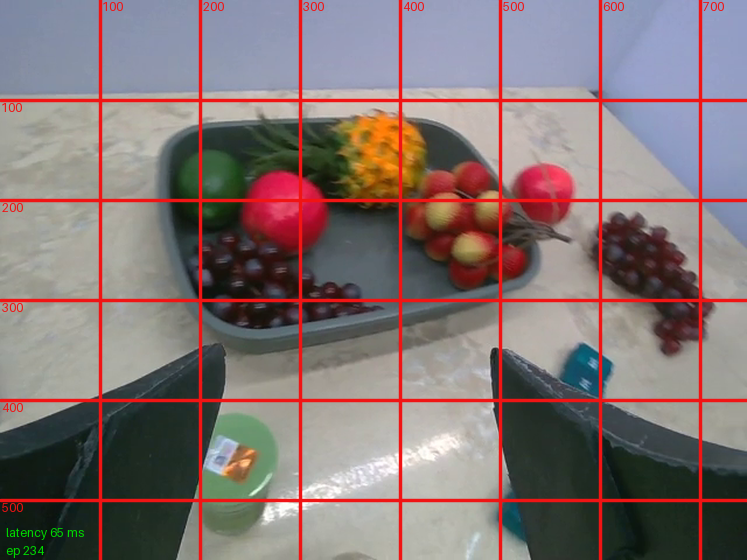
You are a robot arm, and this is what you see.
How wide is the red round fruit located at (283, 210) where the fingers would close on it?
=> 7.5 centimeters
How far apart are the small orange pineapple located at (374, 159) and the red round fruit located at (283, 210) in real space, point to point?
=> 11.2 centimeters
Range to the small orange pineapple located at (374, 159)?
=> 45.4 centimeters
